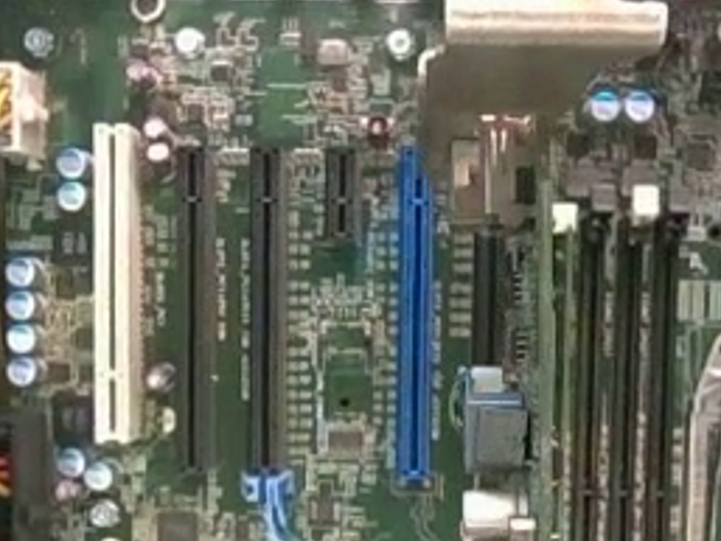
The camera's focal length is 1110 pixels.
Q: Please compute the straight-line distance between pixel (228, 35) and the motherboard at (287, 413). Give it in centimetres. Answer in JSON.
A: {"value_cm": 10.6}
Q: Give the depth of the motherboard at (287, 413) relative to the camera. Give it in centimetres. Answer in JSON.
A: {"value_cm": 31.0}
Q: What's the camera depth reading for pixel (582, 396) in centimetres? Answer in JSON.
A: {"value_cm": 30.3}
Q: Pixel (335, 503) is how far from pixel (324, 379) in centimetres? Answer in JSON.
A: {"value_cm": 3.5}
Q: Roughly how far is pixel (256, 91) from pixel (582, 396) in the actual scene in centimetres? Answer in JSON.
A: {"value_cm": 12.4}
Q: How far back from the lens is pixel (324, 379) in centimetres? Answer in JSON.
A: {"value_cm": 31.0}
